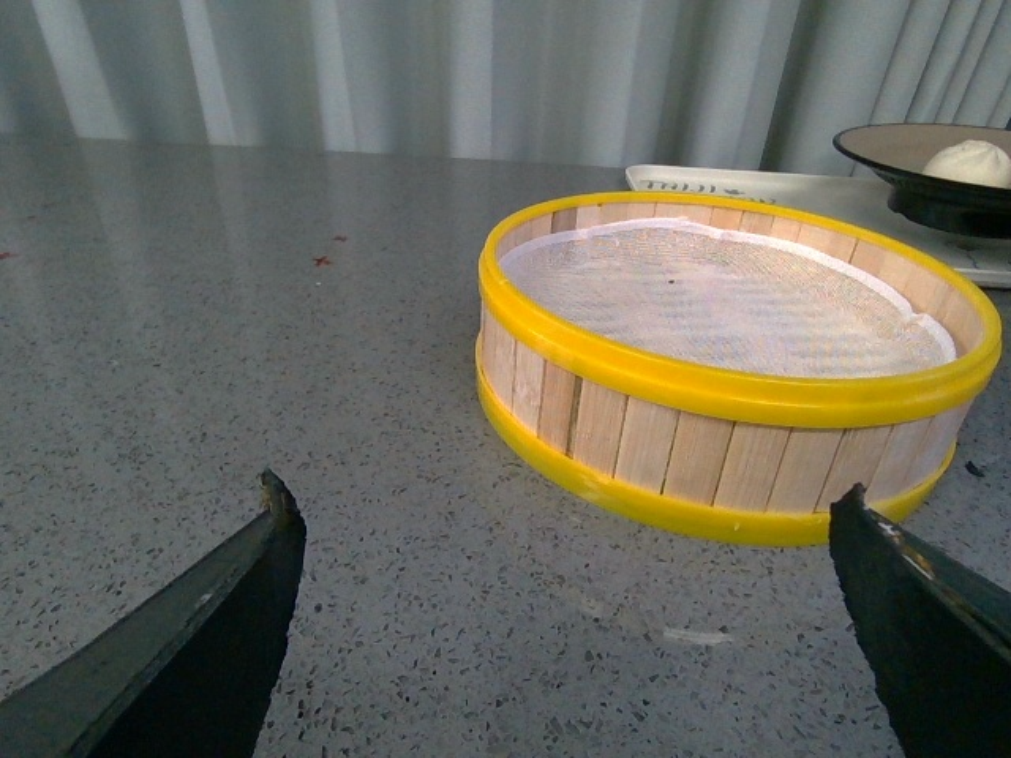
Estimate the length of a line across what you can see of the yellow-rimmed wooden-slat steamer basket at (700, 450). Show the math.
True size: about 17.9 cm
Edge pixels: (482, 325), (966, 413)
Apparent size = sqrt((966 - 482)^2 + (413 - 325)^2) = 492 px
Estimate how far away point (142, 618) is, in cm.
7.0
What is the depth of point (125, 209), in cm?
52.2
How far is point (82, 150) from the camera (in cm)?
70.3
